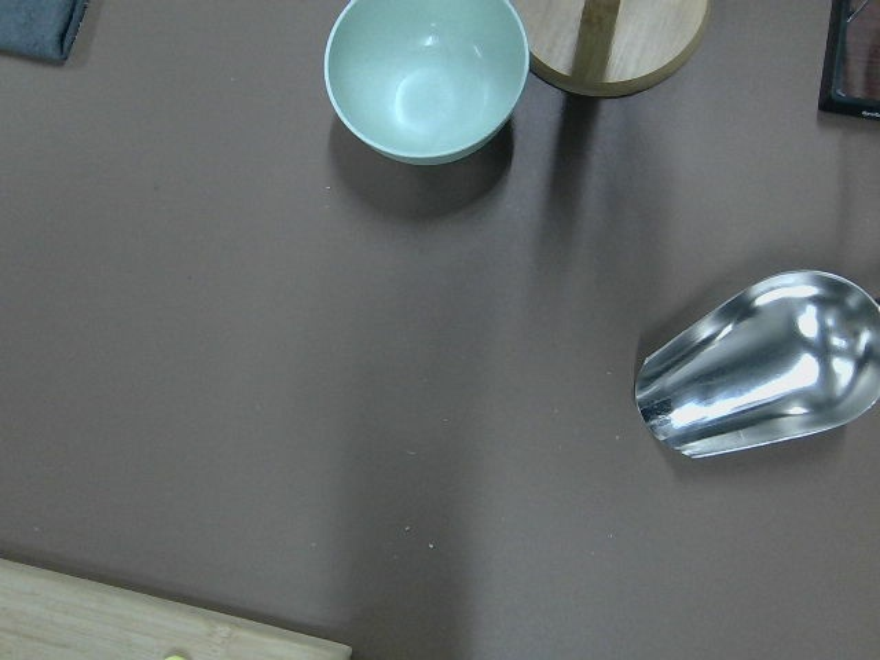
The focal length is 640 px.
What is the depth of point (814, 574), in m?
0.398
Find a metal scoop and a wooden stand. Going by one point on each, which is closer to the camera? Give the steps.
Metal scoop: pixel (780, 365), depth ≈ 39.3 cm
Wooden stand: pixel (594, 47), depth ≈ 45.4 cm
Compare the depths: 39.3 < 45.4
Closer: metal scoop
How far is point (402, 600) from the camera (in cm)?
41.7
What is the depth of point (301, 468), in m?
0.436
